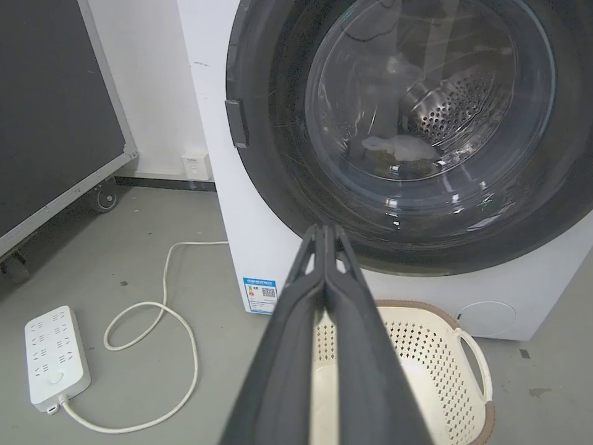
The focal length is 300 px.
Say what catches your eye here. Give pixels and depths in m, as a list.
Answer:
- black wheeled case [16,123]: 0.768 m
- door [431,105]: 0.386 m

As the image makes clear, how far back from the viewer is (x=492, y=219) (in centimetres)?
38.3

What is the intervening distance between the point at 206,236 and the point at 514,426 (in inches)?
35.47

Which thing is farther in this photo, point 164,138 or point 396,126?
point 164,138

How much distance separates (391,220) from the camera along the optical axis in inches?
17.47

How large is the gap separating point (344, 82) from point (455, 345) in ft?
1.470

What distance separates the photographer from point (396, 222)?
0.442 metres

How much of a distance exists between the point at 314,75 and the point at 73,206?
1.150 meters

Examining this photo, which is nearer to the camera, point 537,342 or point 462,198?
point 462,198

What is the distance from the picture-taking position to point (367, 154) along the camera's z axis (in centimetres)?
45.0

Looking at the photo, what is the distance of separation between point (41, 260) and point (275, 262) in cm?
83.2

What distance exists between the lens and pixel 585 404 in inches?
19.20

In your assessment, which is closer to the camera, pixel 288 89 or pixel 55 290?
pixel 288 89

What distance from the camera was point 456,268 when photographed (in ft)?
1.436

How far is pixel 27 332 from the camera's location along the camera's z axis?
2.353 feet

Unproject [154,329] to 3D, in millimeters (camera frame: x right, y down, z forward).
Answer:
(-322, 244, 726)

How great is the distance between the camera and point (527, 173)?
351 millimetres

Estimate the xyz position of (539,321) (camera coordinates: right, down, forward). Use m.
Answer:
(0.467, 0.193, 0.529)
